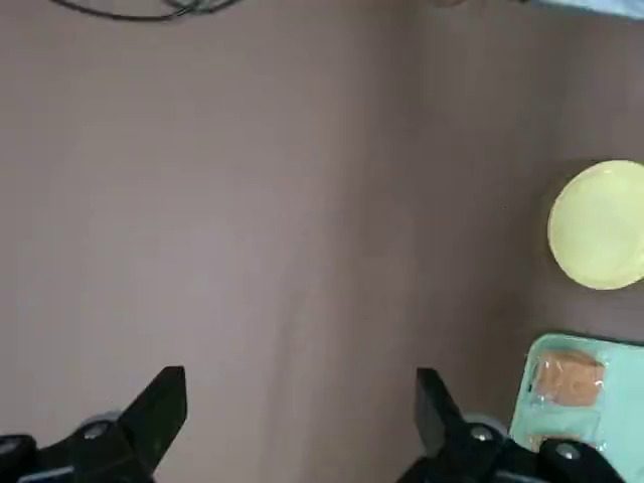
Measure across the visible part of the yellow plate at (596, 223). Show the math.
Actual size ~ 17.8 cm
Edges: (595, 165), (595, 288)
Size in pixels = 288 - 165 = 123 px
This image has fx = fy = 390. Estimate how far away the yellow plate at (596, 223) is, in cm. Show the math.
Distance = focal length * actual size / size in pixels = 390 * 17.8 / 123 = 56.4 cm
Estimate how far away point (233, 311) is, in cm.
55.8
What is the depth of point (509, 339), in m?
0.588
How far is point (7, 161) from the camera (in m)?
0.517
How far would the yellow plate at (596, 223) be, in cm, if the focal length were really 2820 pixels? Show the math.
Distance = focal length * actual size / size in pixels = 2820 * 17.8 / 123 = 408.1 cm
